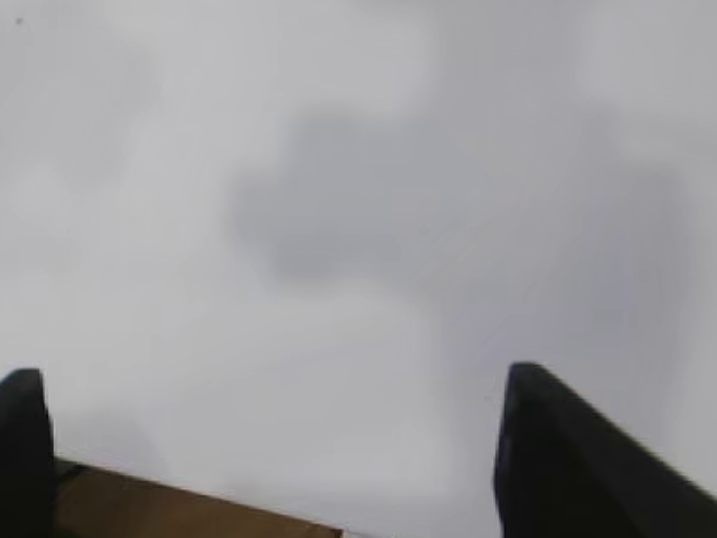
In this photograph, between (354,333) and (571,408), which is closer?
(571,408)

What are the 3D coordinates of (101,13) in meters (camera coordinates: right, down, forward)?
(-0.106, -0.106, 0.353)

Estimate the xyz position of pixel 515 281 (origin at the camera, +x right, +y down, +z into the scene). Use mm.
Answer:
(62, 5, 356)

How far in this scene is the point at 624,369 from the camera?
355mm

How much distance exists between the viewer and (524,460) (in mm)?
111

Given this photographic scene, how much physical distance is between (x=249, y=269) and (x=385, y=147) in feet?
0.25

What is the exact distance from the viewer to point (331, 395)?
13.06 inches

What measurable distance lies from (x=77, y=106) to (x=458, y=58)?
161 mm

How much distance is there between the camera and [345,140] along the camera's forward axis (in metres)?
0.36

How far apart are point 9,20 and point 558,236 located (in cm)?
24.0

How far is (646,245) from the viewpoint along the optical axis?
0.37 meters

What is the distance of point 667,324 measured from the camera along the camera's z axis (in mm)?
363

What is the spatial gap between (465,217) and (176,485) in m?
0.15

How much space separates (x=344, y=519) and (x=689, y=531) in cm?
25.1

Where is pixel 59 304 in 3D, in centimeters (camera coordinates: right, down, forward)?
(-11.2, 1.4, 32.2)

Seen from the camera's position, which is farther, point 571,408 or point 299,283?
point 299,283

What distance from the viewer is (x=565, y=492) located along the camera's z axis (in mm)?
99

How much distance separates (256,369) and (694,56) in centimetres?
23.6

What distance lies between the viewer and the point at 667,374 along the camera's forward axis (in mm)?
358

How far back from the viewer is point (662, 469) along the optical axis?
0.09 meters
